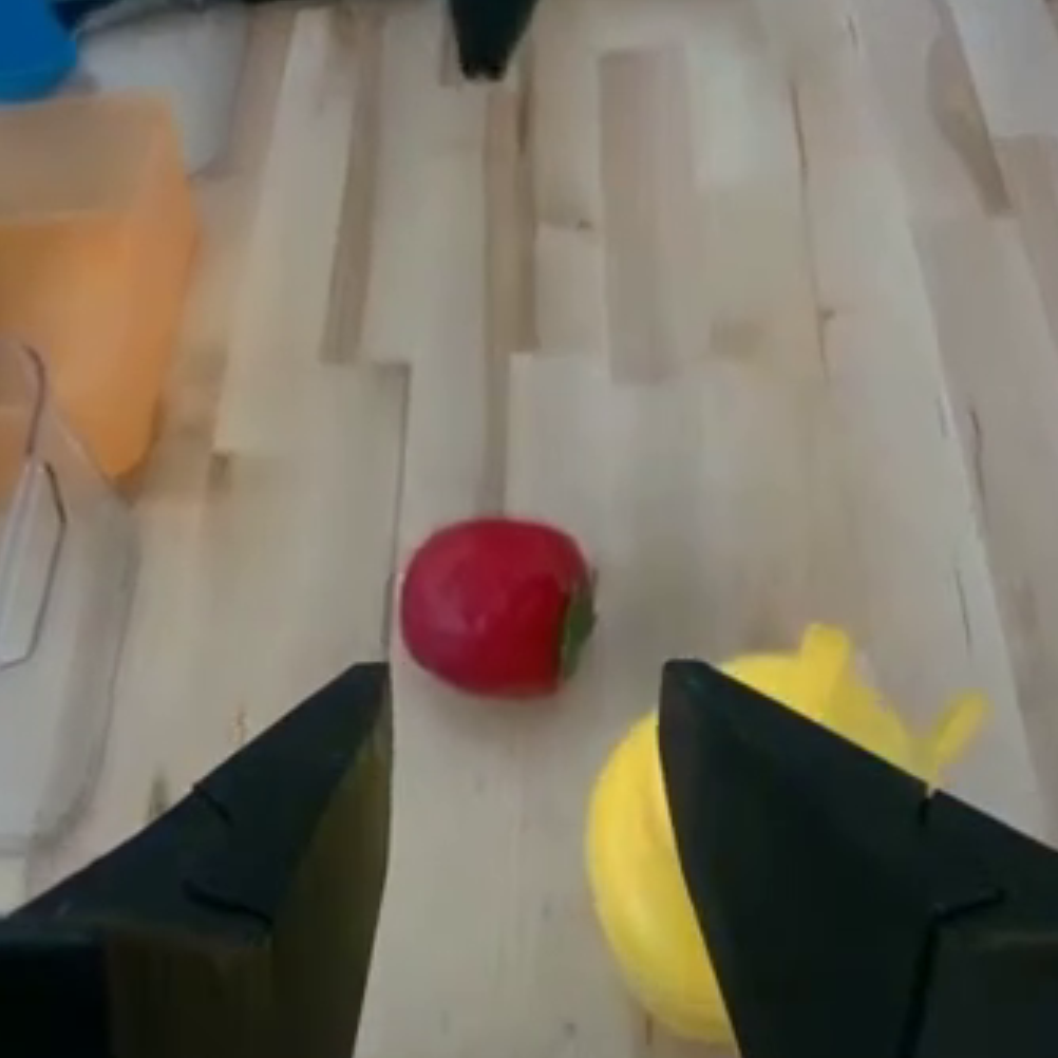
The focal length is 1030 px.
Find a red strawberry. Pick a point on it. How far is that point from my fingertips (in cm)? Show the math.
Where the fingertips would meet: pixel (534, 698), depth ≈ 11.0 cm
Red strawberry: pixel (498, 578), depth ≈ 33.9 cm
Forward = object depth - fingertip depth = 33.9 - 11.0 = 22.9 cm
Right of the fingertips ≈ 0.9 cm
Down from the fingertips ≈ 0.0 cm
Total distance = √(forward² + right² + down²) = √(22.9² + 0.9² + 0.0²) = 22.9 cm
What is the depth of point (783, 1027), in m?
0.08
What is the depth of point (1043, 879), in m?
0.06
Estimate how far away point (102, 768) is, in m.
0.39
